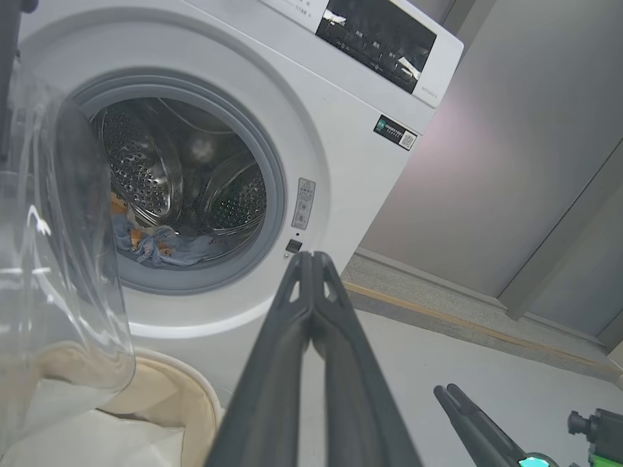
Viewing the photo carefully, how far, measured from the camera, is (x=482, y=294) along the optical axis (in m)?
1.96

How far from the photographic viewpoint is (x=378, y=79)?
1.374 feet

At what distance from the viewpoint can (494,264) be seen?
73.70 inches

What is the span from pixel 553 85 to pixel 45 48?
1806 millimetres

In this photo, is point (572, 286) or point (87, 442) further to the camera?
point (572, 286)

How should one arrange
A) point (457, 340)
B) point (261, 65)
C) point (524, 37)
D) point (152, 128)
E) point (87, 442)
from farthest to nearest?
point (457, 340) > point (524, 37) > point (152, 128) > point (87, 442) > point (261, 65)

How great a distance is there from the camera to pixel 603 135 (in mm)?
1513

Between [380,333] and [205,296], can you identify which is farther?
[380,333]

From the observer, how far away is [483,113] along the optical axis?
141.3cm

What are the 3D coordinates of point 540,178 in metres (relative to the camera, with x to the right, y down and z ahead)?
(1.211, -0.289, 1.607)

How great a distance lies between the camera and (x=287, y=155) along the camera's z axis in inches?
18.02

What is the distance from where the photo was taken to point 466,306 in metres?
1.77

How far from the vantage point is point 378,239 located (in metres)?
1.70

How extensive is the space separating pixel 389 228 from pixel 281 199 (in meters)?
1.28

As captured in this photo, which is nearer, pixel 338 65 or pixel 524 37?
pixel 338 65

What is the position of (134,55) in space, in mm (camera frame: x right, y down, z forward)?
(-212, -212, 370)

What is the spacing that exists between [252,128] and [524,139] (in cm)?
158.0

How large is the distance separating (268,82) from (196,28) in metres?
0.10

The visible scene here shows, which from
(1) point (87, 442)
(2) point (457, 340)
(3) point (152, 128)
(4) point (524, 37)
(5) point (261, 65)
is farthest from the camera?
(2) point (457, 340)

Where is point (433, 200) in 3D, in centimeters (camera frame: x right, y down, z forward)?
(63.4, -17.3, 162.2)

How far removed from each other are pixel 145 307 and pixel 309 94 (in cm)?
42.9

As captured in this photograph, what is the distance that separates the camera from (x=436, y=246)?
5.806 ft

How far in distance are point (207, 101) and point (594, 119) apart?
6.255 ft
